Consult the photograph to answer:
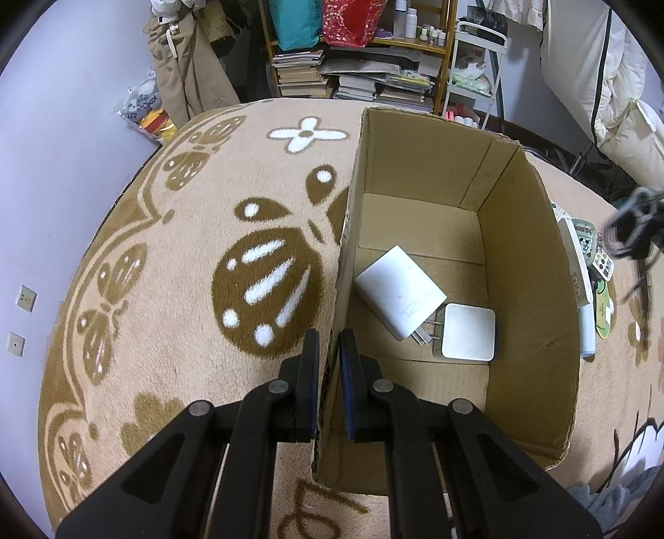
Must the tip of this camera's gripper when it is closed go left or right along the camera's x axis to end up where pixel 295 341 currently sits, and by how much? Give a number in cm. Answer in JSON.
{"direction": "left", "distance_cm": 2.7}

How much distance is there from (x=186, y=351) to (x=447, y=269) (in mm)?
259

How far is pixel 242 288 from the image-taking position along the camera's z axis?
226 millimetres

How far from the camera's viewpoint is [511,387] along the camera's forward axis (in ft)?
0.472

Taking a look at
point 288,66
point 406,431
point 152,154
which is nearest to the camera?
point 406,431

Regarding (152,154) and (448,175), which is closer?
(448,175)

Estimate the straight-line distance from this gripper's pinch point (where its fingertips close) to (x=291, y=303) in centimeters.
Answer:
9.4

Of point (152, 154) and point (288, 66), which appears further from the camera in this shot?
point (152, 154)

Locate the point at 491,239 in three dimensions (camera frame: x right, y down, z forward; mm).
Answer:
(161, -31, 216)

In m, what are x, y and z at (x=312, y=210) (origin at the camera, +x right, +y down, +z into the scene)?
(-0.016, -0.063, 0.259)

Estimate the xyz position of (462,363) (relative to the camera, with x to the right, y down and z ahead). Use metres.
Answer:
(0.114, 0.079, 0.188)

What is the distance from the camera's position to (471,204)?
0.242 m

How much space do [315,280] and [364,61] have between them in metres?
1.005

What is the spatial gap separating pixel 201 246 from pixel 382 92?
990mm

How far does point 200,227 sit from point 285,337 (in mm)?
162

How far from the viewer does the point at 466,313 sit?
18.8 cm

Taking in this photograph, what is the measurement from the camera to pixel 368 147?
20.6 centimetres

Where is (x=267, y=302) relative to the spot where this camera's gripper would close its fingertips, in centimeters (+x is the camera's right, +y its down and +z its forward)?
(-5.3, -0.7, 9.0)

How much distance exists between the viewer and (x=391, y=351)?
19.8cm

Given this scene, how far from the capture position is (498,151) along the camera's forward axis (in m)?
0.170

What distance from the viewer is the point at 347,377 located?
85mm

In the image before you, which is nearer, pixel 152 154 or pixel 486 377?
pixel 486 377

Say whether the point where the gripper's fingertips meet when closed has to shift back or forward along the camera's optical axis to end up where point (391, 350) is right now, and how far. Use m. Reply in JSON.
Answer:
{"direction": "forward", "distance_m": 0.067}

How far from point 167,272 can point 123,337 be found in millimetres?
96

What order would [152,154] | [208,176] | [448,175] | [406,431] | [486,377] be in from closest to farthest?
[406,431]
[486,377]
[448,175]
[208,176]
[152,154]

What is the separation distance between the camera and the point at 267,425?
0.199 ft

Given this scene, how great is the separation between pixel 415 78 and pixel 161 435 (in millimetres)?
1133
